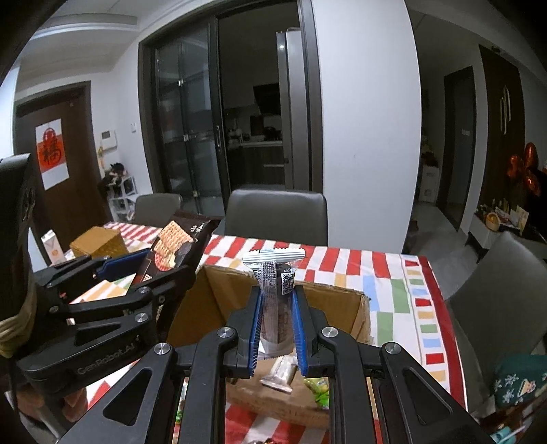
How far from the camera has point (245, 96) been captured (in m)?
3.021

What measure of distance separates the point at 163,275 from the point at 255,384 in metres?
0.238

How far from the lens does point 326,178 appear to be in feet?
4.087

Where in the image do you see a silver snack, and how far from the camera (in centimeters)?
[279,374], 26.3 centimeters

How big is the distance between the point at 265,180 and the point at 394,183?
2.646 metres

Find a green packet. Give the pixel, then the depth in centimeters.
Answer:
(320, 388), 23.5 centimeters

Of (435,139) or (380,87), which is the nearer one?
(380,87)

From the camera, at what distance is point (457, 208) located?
6.734ft

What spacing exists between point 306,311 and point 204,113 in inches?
67.76

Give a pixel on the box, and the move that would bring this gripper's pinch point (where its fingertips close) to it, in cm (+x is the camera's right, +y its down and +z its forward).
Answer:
(222, 301), offset (-8.9, 7.2, 19.7)

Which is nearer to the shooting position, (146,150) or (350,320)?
(350,320)

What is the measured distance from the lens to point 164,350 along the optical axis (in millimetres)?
63

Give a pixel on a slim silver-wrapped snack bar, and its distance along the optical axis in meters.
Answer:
(274, 273), 0.110 meters

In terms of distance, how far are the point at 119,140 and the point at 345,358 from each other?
100.00 inches

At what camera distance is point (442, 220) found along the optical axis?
7.354 feet

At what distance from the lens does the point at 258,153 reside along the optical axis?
10.917 ft

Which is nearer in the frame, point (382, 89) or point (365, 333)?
point (365, 333)

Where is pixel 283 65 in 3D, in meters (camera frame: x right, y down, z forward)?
(0.052, -1.224, 1.155)

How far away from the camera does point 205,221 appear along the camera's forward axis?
0.167 metres

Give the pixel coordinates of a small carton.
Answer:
(53, 248)

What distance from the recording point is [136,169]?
67.82 inches

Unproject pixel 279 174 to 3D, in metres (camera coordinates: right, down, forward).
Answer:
(0.052, -0.999, 3.387)
